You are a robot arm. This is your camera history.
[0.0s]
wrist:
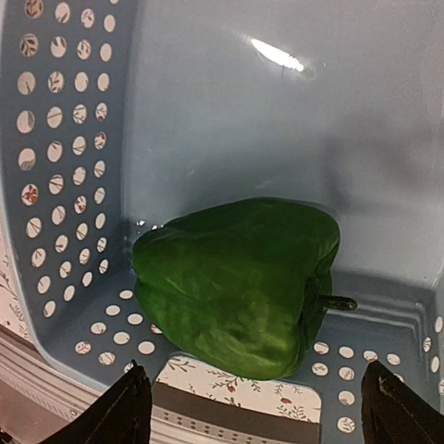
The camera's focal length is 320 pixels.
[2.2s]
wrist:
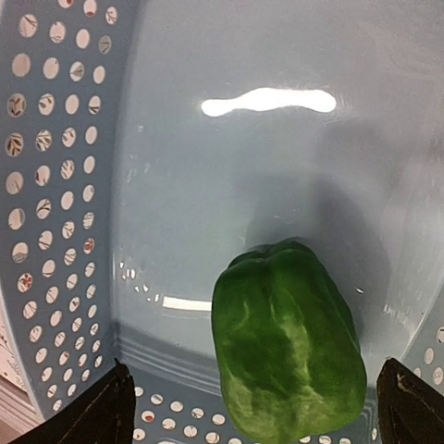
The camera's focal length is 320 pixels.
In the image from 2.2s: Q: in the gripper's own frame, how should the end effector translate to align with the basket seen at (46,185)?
left 87 millimeters; up 52 millimeters
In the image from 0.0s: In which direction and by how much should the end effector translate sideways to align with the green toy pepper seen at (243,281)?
left 4 millimeters
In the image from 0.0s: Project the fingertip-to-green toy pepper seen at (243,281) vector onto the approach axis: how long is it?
about 31 millimeters
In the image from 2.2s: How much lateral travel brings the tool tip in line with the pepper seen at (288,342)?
right 13 millimeters
